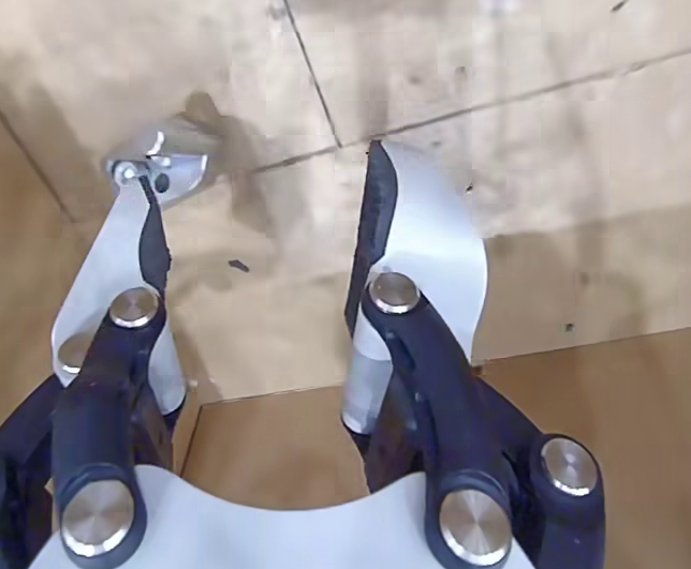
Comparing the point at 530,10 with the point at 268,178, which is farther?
the point at 268,178

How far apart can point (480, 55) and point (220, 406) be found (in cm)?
18.9

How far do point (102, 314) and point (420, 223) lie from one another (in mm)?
56

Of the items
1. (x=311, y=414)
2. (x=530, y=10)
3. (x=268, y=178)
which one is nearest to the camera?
(x=530, y=10)

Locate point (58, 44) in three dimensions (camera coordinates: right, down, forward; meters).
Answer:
(-0.090, -0.072, 0.142)

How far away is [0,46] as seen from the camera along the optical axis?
14.2 centimetres

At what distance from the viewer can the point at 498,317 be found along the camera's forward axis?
211 millimetres

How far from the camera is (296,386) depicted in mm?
242

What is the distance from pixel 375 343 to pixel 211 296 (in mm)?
132

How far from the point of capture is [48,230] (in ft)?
0.588

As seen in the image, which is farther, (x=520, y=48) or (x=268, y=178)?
(x=268, y=178)

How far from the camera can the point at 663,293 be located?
200 mm

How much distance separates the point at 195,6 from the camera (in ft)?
0.442

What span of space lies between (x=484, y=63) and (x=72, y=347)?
0.412 ft

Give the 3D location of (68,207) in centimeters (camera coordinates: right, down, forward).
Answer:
(-10.5, -2.7, 18.4)

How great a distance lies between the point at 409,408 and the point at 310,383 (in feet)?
0.520

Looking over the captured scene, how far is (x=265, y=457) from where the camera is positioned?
8.90 inches

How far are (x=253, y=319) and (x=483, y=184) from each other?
105 mm

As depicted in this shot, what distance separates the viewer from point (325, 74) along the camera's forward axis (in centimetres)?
14.7

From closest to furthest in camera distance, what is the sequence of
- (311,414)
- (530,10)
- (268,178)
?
(530,10) → (268,178) → (311,414)

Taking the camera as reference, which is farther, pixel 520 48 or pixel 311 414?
pixel 311 414

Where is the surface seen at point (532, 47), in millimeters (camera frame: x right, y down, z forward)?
(52, -65, 139)

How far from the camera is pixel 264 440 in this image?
0.231 m
